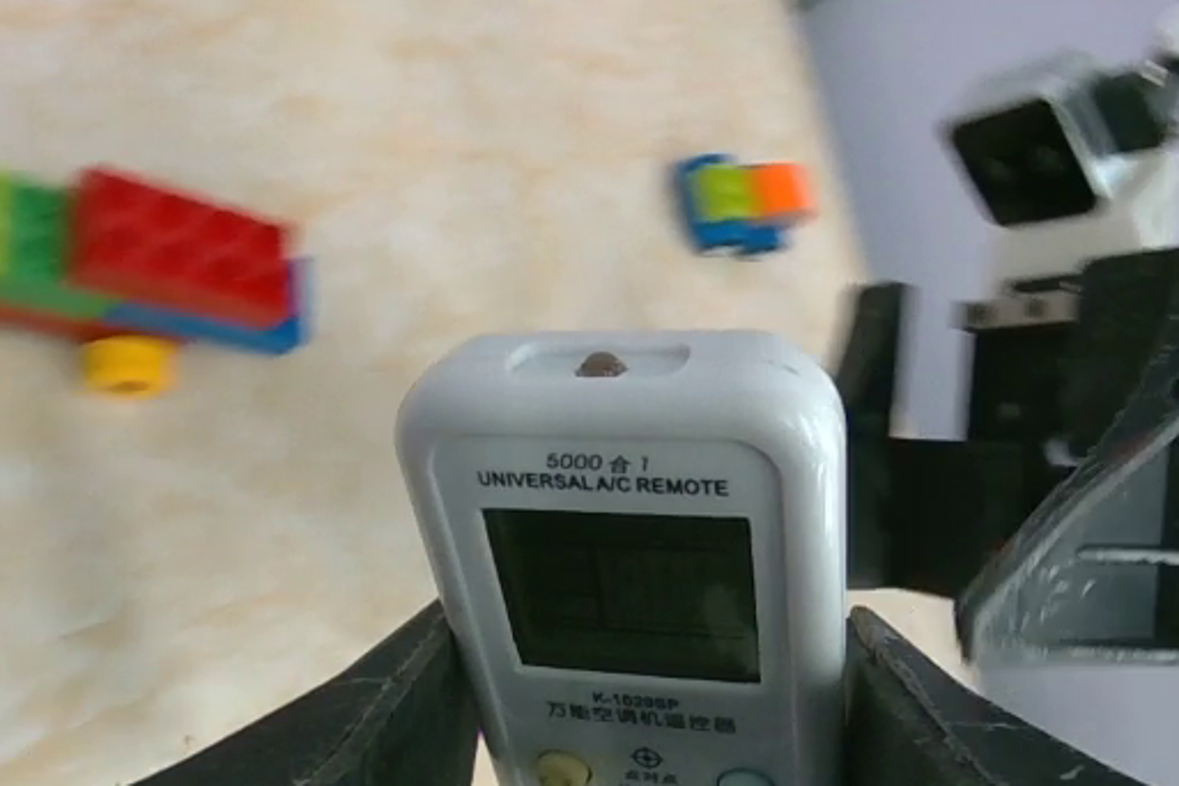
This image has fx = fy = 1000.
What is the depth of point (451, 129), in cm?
49.1
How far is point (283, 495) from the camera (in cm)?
37.9
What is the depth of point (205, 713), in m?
0.339
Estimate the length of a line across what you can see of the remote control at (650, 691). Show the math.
Actual size ≈ 4.6 cm
Endpoints: (476, 691), (842, 691)
Size in pixels = 842 - 476 = 366 px
